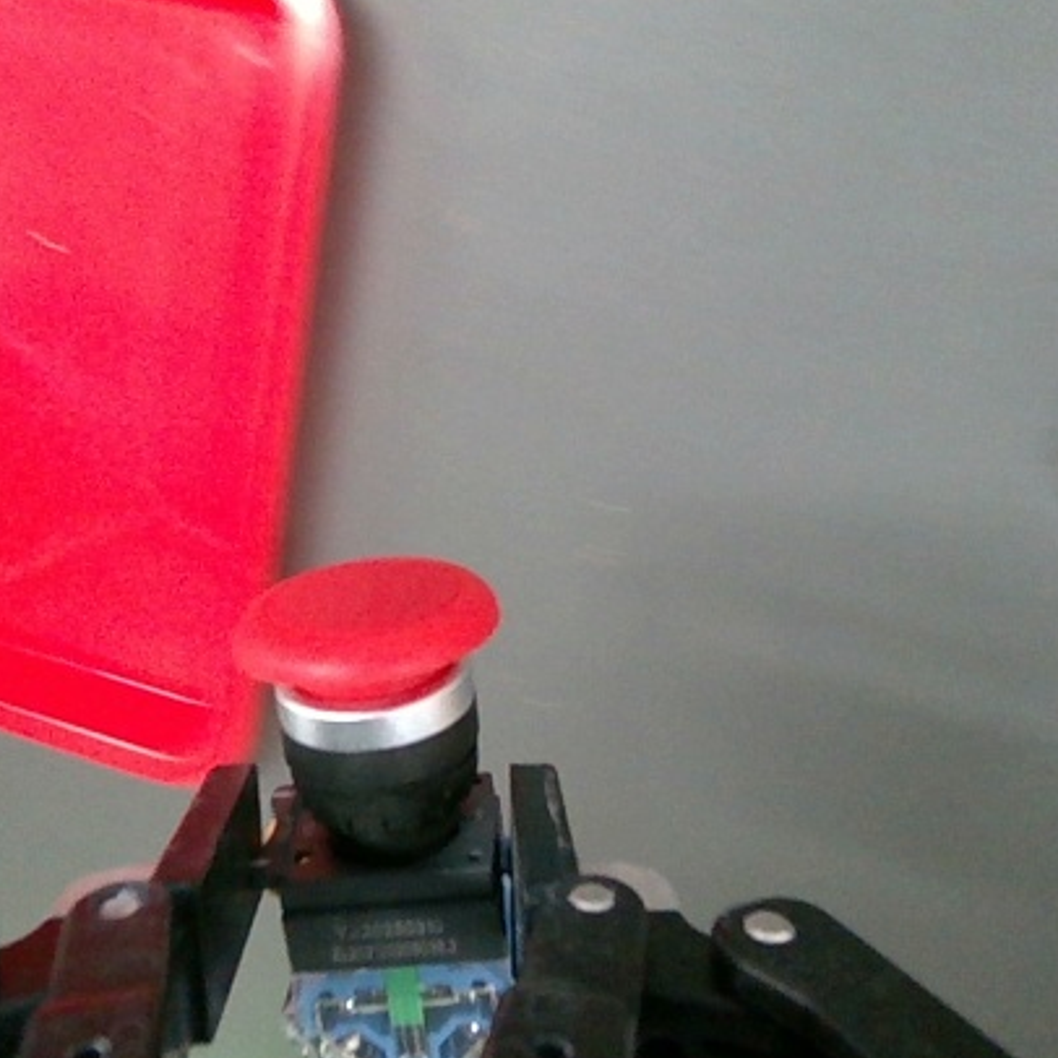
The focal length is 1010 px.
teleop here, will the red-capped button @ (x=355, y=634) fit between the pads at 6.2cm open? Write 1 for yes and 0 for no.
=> 1
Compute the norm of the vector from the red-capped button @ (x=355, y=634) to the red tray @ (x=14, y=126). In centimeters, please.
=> 34.3
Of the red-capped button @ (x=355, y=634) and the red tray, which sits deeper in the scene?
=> red tray
